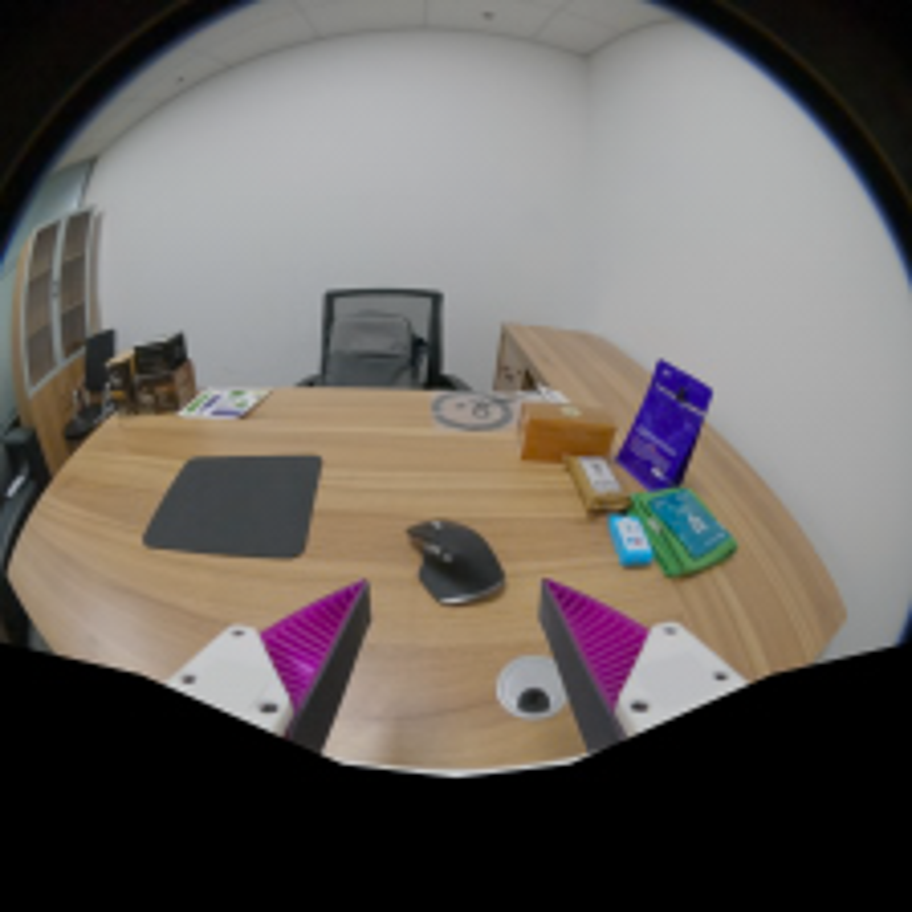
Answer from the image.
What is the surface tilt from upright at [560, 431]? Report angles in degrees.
3°
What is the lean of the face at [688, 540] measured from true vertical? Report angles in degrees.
81°
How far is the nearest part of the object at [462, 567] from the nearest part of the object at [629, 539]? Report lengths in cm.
15.8 cm
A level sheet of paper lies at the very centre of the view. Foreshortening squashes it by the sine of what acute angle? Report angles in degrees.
34°
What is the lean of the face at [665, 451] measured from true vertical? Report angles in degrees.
10°
